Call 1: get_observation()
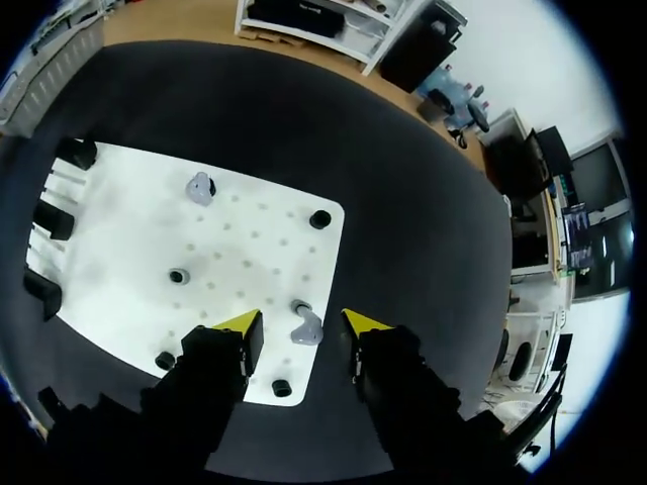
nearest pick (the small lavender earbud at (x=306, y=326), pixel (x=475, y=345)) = small lavender earbud at (x=306, y=326)
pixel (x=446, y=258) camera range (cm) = 19.8
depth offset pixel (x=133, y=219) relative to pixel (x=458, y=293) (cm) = -8.4
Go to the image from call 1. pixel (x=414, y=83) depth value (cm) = 136.3
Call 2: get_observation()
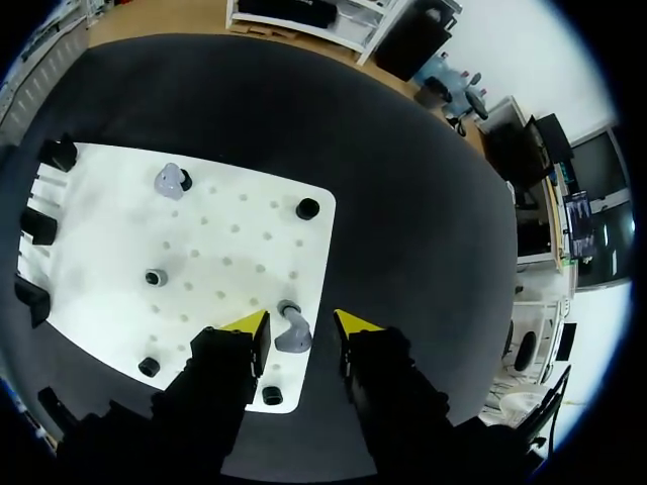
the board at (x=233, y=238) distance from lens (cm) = 12.2
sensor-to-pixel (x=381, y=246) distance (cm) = 15.6
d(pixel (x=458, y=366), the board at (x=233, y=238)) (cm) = 26.7
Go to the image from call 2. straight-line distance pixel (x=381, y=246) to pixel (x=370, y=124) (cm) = 11.4
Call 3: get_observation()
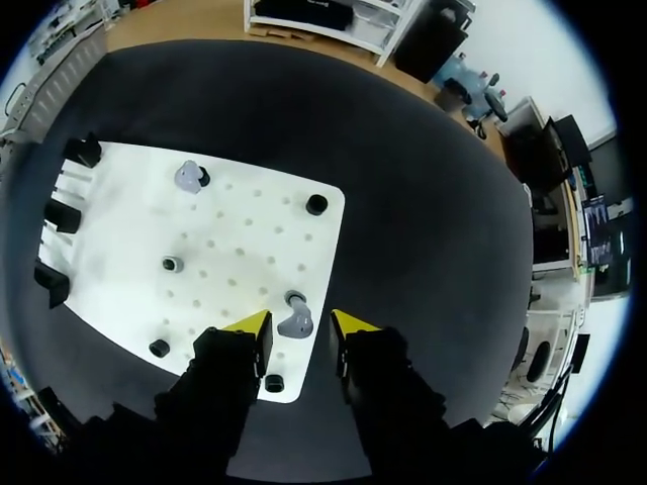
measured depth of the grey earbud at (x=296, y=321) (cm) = 9.8
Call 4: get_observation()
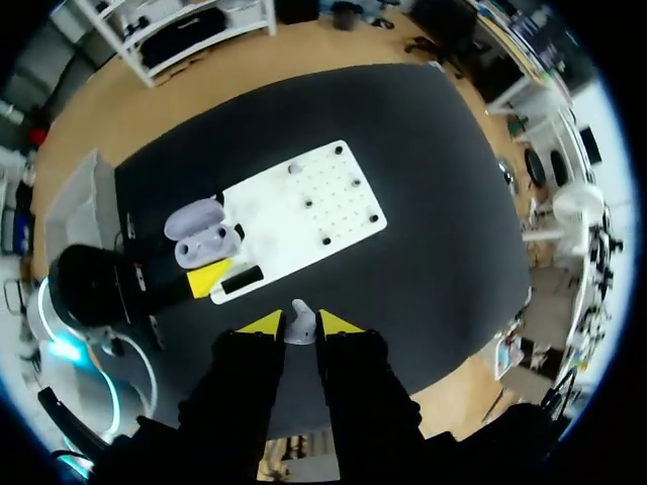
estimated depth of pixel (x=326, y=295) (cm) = 31.2
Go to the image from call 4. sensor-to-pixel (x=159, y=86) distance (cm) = 112.7
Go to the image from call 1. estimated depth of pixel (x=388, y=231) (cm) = 17.8
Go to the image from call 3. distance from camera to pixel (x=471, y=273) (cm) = 17.2
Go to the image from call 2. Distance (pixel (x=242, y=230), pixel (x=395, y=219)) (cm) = 11.8
